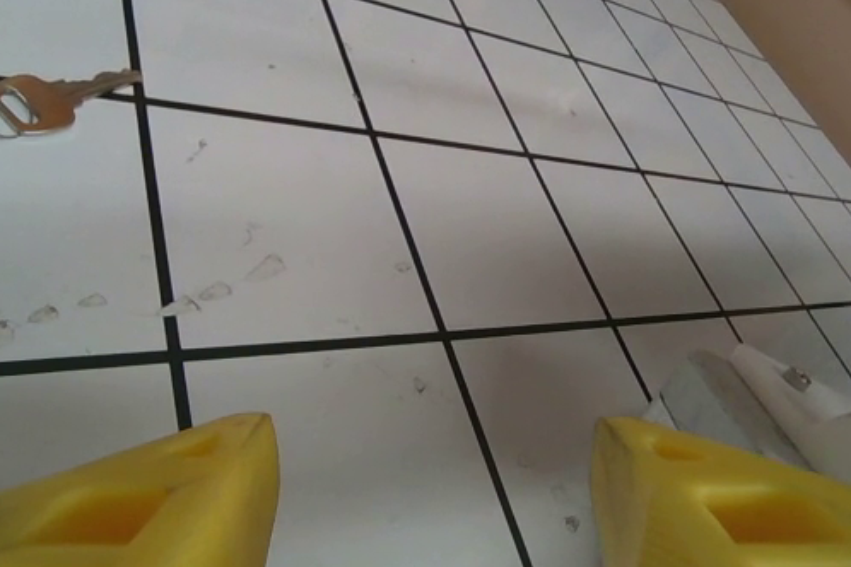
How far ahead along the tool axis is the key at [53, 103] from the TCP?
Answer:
5.7 inches
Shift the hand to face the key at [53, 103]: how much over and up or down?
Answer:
left: 4.9 inches, up: 0.1 inches
